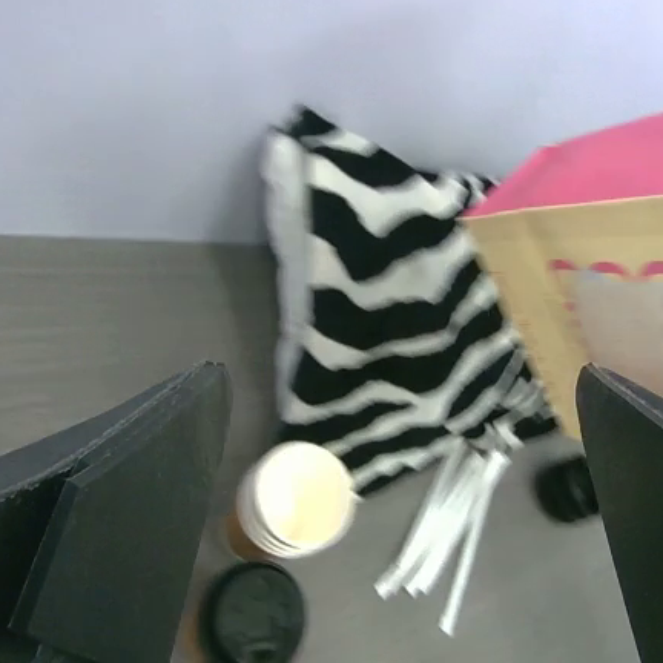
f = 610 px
Looking at the white cup at (296, 501), how wide is it? In metres, please. Just the number. 0.096
If you measured straight from the white cup at (296, 501) to the black lid at (255, 605) with a ruler, what would you get? In metres, please. Just the number. 0.083
